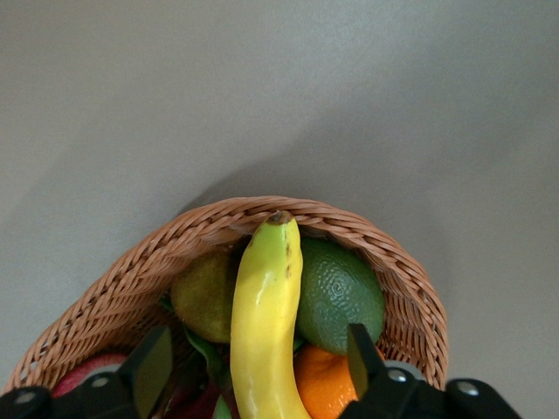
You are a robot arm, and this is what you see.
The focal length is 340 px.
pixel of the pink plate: No pink plate in this image.
